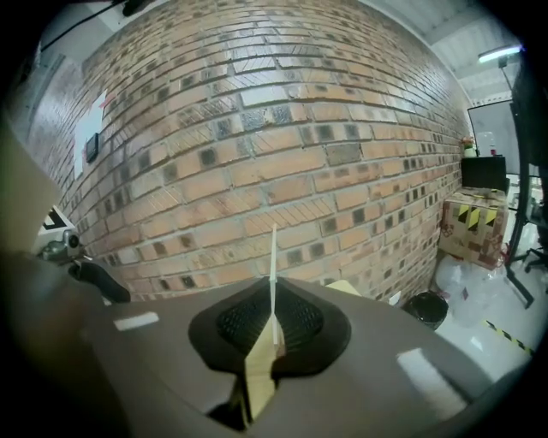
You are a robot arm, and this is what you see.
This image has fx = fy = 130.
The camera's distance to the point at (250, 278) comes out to 0.34 m.
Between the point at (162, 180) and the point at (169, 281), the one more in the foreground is the point at (162, 180).
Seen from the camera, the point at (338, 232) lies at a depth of 0.34 m.
